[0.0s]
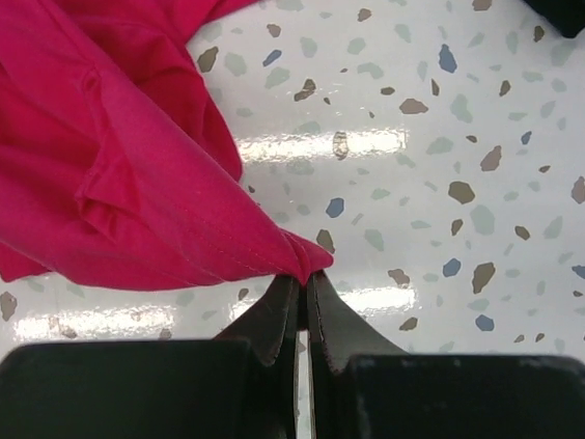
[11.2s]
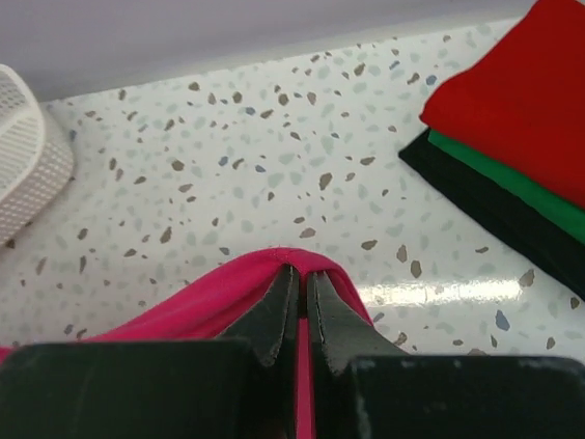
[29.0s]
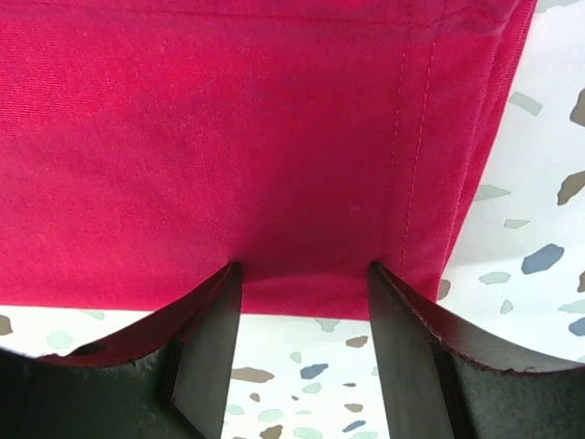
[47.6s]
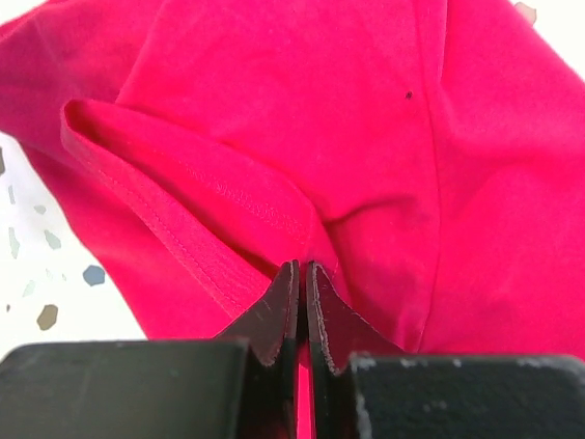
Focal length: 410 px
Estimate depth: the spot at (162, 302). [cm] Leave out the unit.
20.0
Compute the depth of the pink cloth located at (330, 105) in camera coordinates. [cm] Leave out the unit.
15.8
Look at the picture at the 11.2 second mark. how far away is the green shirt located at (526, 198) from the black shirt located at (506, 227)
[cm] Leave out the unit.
6.0
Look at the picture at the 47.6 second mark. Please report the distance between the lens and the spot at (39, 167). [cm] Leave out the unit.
21.3
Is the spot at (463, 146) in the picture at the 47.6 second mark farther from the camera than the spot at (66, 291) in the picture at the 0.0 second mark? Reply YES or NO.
NO
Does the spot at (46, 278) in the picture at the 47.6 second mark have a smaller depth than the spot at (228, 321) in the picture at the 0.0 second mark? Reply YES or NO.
YES
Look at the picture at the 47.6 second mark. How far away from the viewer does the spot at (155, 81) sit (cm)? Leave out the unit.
18.3
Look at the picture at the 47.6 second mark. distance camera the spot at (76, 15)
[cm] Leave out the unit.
19.1
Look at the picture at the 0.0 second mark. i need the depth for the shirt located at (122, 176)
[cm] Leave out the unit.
25.5
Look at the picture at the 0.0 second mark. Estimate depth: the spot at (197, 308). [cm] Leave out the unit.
30.0
